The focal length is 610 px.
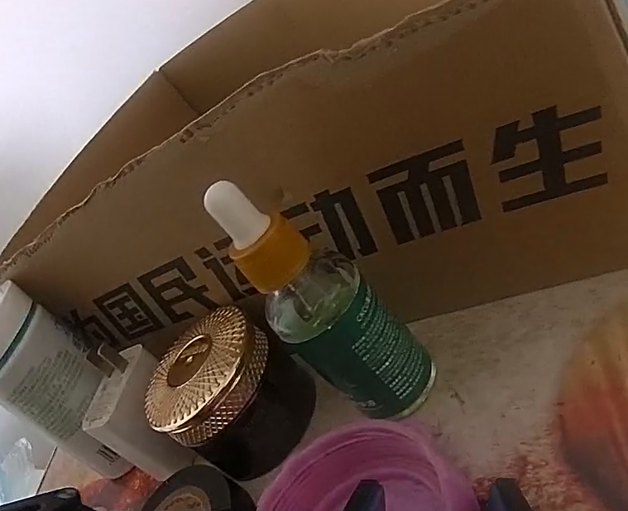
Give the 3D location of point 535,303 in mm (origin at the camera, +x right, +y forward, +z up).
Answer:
(75, 200, -16)

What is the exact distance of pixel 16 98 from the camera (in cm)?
95.0

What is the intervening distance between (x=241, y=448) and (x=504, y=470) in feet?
0.33

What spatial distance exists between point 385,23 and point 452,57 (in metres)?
0.24

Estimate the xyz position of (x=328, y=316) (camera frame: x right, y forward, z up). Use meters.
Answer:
(0.004, 0.180, -0.018)

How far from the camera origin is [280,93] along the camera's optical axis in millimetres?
169

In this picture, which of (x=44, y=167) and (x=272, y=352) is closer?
(x=272, y=352)

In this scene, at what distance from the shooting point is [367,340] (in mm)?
186

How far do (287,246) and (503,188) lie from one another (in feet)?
0.21

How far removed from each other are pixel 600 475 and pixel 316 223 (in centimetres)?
11.9

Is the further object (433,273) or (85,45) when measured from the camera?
(85,45)

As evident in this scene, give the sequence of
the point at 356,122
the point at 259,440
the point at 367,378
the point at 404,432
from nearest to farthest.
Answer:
the point at 404,432, the point at 356,122, the point at 367,378, the point at 259,440

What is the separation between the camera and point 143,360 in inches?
10.36

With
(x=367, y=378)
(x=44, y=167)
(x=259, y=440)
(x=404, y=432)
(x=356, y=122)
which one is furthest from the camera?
(x=44, y=167)

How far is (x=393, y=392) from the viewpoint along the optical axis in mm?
194

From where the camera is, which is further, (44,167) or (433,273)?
(44,167)

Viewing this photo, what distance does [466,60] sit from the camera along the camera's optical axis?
147 mm

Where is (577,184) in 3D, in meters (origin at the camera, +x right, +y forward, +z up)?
(0.074, 0.165, 0.022)

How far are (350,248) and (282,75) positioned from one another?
0.226ft

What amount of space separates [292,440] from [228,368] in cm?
4.1

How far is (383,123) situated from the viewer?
16.8cm

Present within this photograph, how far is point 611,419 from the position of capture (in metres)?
0.15

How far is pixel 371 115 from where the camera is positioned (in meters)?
0.17
